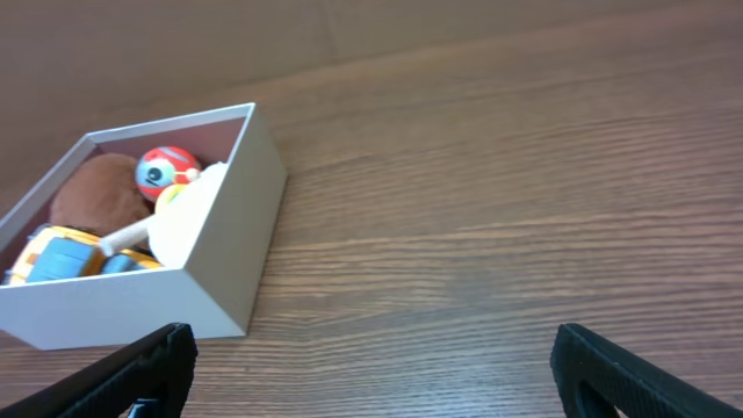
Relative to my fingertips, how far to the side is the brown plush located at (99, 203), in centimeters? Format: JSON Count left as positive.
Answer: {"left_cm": 23.5}
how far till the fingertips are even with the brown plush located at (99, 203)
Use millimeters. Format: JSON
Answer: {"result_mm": 223}
